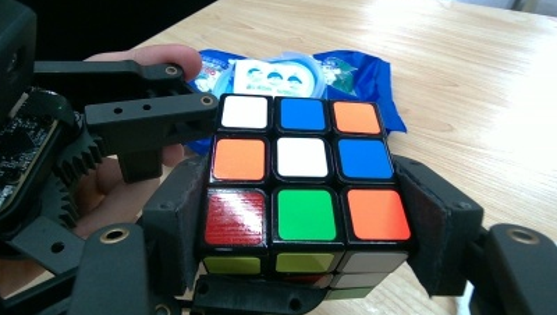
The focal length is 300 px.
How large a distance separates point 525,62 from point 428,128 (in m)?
0.154

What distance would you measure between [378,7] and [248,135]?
0.424 meters

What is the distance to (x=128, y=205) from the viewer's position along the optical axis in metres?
0.140

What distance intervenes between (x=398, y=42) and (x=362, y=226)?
355 millimetres

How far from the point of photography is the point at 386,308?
0.184 meters

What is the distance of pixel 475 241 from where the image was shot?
0.222 feet

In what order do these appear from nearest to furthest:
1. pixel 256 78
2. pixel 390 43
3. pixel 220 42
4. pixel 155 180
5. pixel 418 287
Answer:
pixel 155 180 < pixel 418 287 < pixel 256 78 < pixel 390 43 < pixel 220 42

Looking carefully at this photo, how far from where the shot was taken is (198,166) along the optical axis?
0.084 metres

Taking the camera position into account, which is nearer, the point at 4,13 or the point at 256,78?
the point at 4,13

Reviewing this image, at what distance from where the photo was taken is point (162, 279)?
65 millimetres

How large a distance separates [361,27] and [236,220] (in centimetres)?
39.5

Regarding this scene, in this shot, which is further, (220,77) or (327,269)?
(220,77)

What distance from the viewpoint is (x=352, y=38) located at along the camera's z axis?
0.387 metres

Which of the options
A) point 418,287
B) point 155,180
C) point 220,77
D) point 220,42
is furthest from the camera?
point 220,42

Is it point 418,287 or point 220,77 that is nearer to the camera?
point 418,287

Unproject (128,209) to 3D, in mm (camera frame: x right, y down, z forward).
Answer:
(-71, 25, 140)

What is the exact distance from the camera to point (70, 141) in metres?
0.099

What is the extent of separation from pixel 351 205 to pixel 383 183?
1.3 centimetres

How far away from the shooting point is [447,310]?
181mm

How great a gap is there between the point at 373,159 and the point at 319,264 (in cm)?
3.5

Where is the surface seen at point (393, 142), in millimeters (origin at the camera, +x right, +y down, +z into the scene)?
(101, -13, 269)

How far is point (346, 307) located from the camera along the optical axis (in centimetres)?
18.7

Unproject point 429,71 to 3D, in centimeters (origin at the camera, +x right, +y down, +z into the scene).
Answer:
(16.3, -9.3, 32.9)
